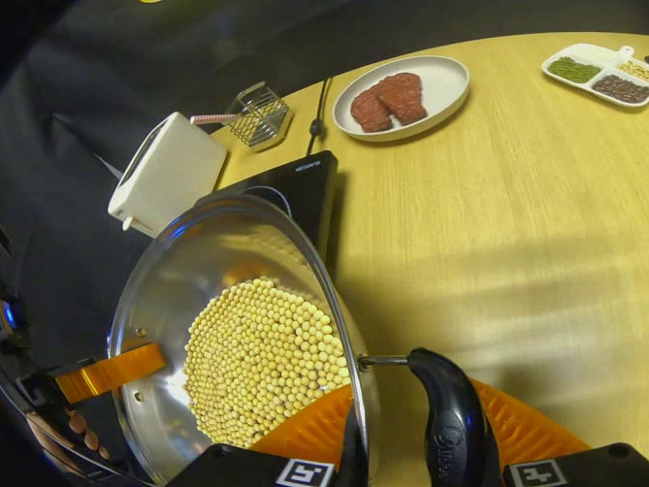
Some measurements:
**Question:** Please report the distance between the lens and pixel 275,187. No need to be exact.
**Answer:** Roughly 36 centimetres.

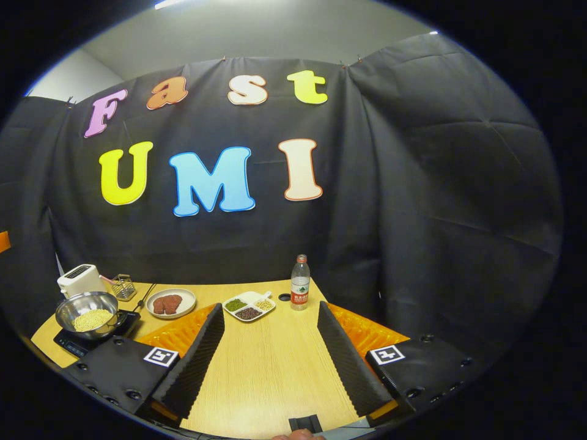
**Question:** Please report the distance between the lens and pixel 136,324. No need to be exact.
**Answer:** Roughly 40 centimetres.

